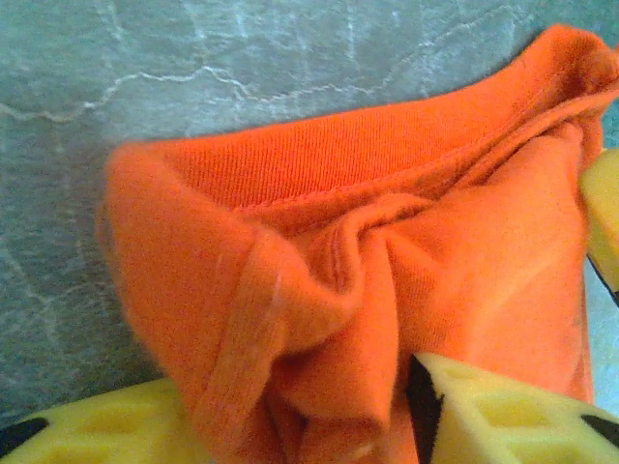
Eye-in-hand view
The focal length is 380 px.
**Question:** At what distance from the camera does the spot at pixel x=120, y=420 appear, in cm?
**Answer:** I'd estimate 7.1 cm.

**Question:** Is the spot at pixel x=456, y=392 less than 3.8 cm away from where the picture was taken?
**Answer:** no

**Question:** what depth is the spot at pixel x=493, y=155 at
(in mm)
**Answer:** 124 mm, roughly.

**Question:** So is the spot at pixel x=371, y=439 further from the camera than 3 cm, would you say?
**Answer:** yes

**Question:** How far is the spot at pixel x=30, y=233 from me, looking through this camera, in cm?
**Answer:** Estimated at 6.6 cm.

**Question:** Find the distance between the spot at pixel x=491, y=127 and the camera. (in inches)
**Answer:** The spot at pixel x=491, y=127 sits about 5.0 in away.

